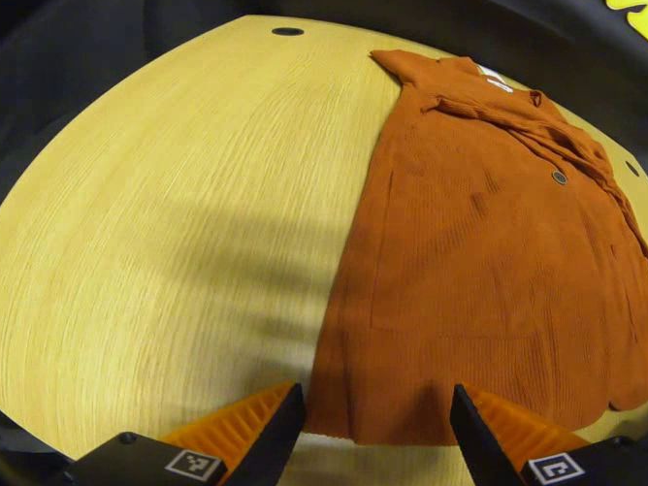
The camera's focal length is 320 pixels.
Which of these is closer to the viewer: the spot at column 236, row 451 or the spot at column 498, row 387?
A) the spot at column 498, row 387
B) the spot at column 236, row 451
B
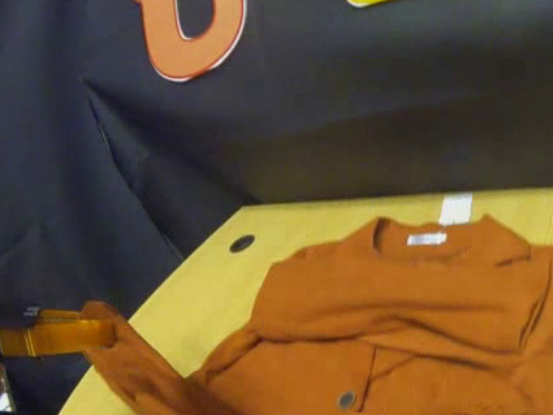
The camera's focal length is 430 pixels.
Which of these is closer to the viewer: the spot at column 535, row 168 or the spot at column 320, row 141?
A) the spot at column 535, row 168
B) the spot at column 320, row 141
A
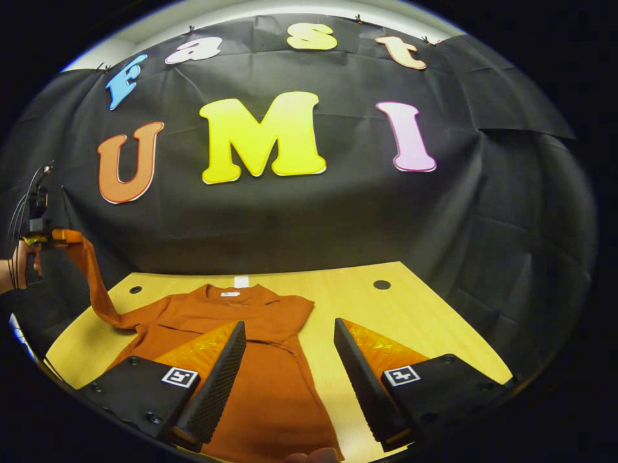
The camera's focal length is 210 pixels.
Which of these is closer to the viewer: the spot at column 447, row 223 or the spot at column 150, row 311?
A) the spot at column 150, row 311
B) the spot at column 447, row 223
A
